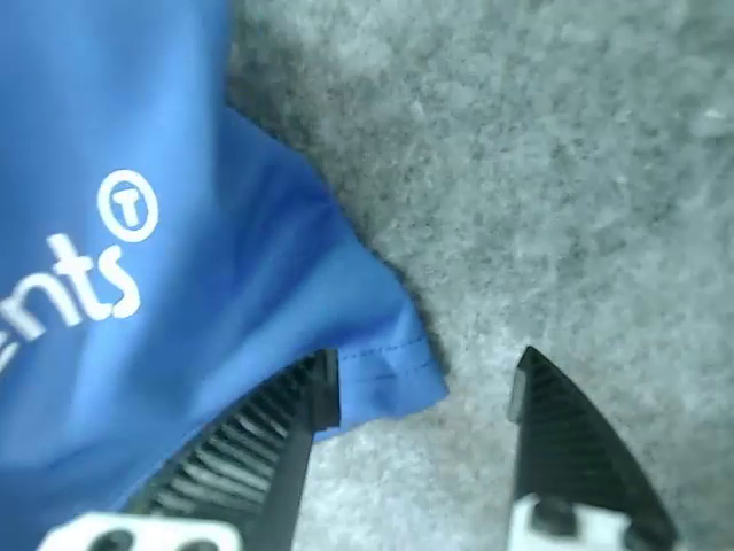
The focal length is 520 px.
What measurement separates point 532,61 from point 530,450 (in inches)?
3.22

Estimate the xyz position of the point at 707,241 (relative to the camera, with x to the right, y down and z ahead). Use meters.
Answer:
(0.081, -0.008, 0.123)

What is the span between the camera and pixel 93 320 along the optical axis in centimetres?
10.4

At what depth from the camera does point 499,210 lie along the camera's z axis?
125 mm

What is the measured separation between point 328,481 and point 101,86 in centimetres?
12.1

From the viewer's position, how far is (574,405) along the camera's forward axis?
0.339 feet

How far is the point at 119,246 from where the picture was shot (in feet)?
0.314

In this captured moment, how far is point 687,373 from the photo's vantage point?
0.439ft

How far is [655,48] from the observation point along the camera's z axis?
11.1cm

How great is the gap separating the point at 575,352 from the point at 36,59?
0.425 ft

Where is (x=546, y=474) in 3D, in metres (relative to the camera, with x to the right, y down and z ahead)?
(0.030, 0.033, 0.087)

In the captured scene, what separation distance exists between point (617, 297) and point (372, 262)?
6.2cm

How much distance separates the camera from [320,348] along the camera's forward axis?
12.8cm

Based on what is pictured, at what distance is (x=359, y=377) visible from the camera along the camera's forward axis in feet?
0.435

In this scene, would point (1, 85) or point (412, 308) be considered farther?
point (412, 308)

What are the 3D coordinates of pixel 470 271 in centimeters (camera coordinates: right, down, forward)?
(2.7, -0.1, 13.0)

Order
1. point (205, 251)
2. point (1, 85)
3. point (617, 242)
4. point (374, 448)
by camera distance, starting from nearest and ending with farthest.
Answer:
1. point (1, 85)
2. point (205, 251)
3. point (617, 242)
4. point (374, 448)

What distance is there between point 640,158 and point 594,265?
0.026m

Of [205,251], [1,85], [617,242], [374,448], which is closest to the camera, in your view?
[1,85]

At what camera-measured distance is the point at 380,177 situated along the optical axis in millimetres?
125

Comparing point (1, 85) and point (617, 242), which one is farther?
point (617, 242)

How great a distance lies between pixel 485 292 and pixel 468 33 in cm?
6.0

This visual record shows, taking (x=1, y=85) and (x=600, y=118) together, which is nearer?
(x=1, y=85)
